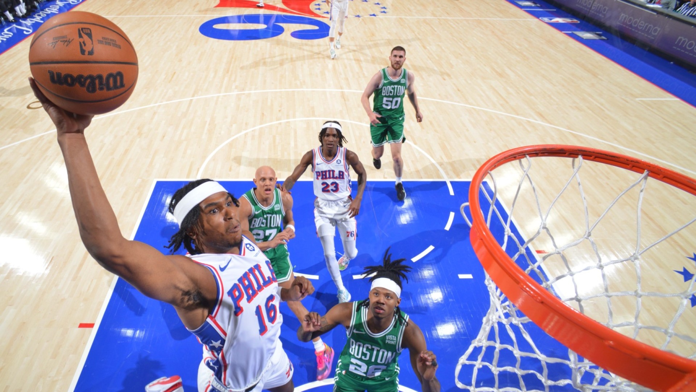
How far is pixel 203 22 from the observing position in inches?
512

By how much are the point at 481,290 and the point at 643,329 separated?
1732 mm

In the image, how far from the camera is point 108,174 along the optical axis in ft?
20.8

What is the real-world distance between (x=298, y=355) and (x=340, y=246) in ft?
5.36

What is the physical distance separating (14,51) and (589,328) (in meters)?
13.2

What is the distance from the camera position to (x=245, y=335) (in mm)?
2334

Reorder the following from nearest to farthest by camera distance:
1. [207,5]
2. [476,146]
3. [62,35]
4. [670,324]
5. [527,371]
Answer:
[62,35] → [670,324] → [527,371] → [476,146] → [207,5]

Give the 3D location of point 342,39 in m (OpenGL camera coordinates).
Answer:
(-0.17, 4.51, -12.07)

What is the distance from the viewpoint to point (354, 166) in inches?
185

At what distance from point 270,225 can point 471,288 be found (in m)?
2.40

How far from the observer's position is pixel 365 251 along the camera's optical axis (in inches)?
205

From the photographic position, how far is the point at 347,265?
4996 mm

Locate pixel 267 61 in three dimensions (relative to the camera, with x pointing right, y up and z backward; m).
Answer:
(-2.04, 3.41, -10.58)

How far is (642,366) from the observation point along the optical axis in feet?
6.38

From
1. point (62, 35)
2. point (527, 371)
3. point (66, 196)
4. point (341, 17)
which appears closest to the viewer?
point (62, 35)

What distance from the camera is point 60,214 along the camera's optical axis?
5605 millimetres

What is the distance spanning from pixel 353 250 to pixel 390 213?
1320 millimetres

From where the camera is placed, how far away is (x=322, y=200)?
15.2ft

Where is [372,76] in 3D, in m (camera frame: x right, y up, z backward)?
(0.58, 2.87, -10.00)

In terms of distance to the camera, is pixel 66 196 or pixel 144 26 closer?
pixel 66 196

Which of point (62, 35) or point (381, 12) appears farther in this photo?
point (381, 12)

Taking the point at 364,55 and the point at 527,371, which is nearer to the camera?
the point at 527,371

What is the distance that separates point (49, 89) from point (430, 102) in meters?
7.98
